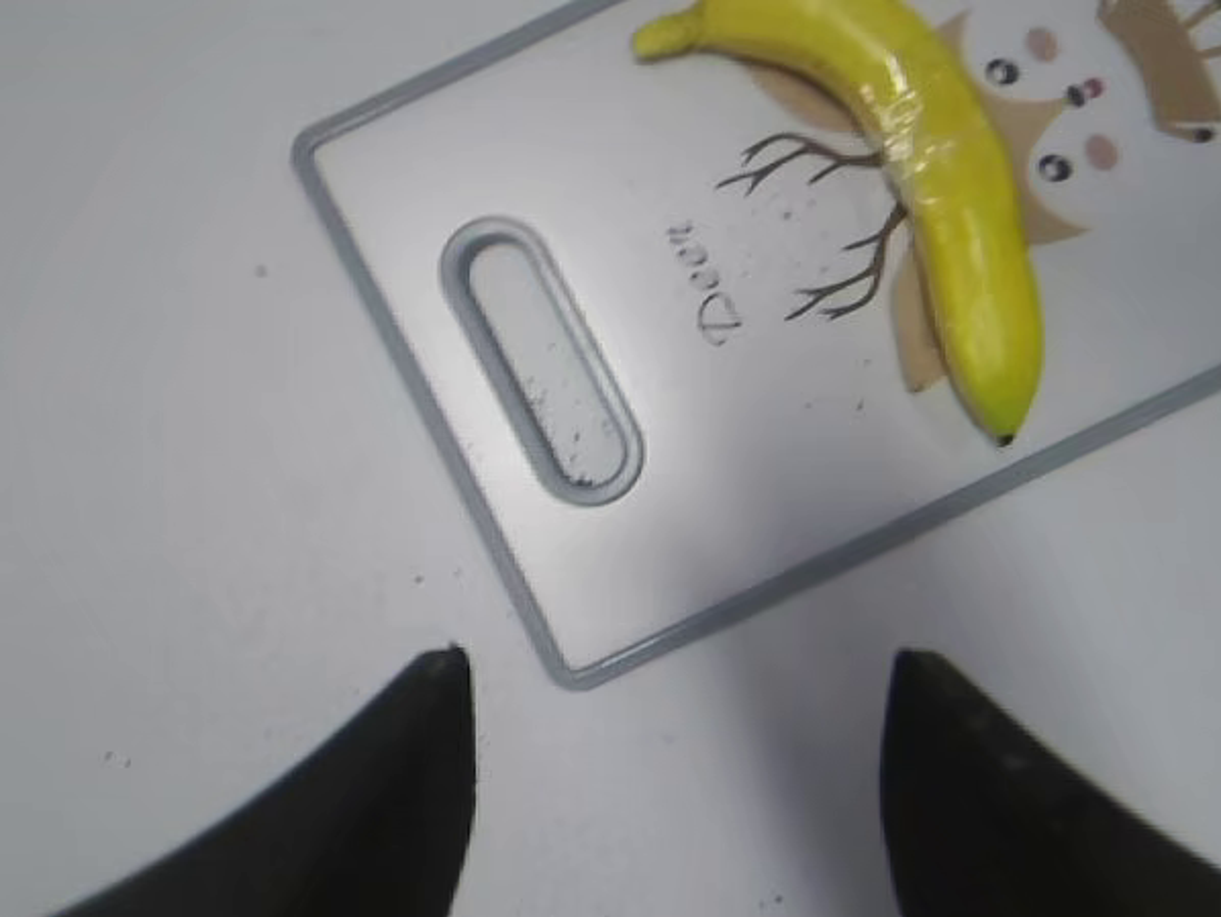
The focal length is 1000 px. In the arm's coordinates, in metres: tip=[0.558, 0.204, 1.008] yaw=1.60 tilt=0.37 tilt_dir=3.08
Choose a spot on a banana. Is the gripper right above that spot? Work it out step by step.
Banana: pixel (868, 52)
Going straight down, the gripper lands at: (643, 558)
Offset right in the picture ≈ 0.069 m
Offset up in the picture ≈ 0.164 m
Picture right, in the arm's axes = (cos(yaw), sin(yaw)) = (cos(1.60), sin(1.60)) = (-0.029, 1.000)
Picture up, in the arm's axes = (-sin(yaw), cos(yaw)) = (-1.000, -0.029)
Move = offset right · picture right + offset up · picture up = 0.069 · (-0.029, 1.000) + 0.164 · (-1.000, -0.029) = (-0.166, 0.064) m
Target = tip + move = (0.558, 0.204) + (-0.166, 0.064) = (0.392, 0.268) m
Length of the move = √((-0.166)² + 0.064²) = 0.178 m
Lined up (within 0.02 m)? 0.178 ≥ 0.02, so no
